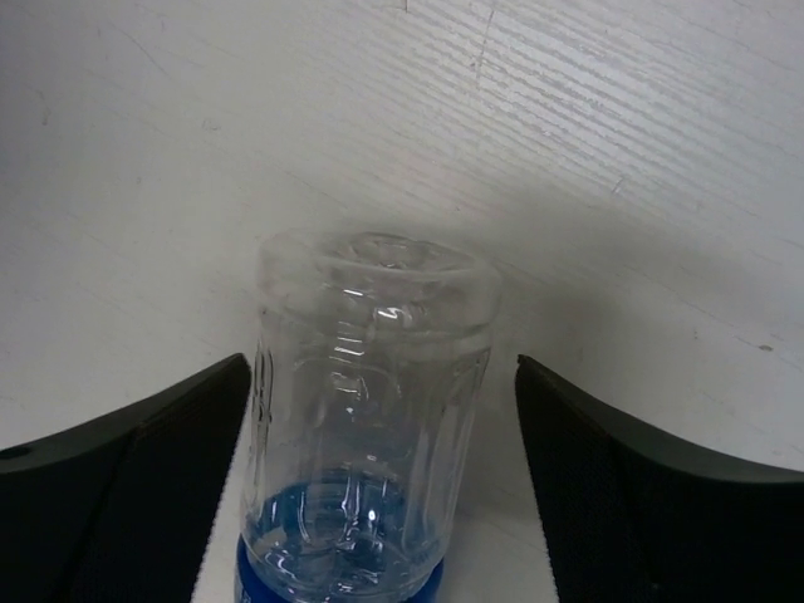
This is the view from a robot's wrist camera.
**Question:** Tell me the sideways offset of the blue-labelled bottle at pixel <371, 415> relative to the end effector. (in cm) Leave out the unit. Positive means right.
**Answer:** -0.3

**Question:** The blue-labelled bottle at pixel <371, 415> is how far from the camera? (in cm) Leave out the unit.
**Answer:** 15.3

